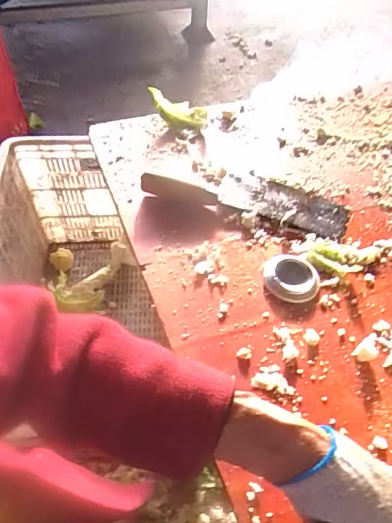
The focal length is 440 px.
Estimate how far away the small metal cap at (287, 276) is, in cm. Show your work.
Opposite edges: (262, 279), (320, 279)
True span parallel to the image plane ≈ 6.4 cm
Span in pixels = 320 - 262 = 58 px
Distance from the camera = focal length · true span / span in pixels = 440 · 6.4 / 58 = 48.6 cm
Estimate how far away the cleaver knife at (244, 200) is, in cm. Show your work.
Opposite edges: (145, 172), (347, 221)
True span parallel to the image plane ≈ 27.4 cm
Span in pixels = √((347 - 145)² + (221 - 172)²) = 208 px
Distance from the camera = focal length · true span / span in pixels = 440 · 27.4 / 208 = 58.0 cm
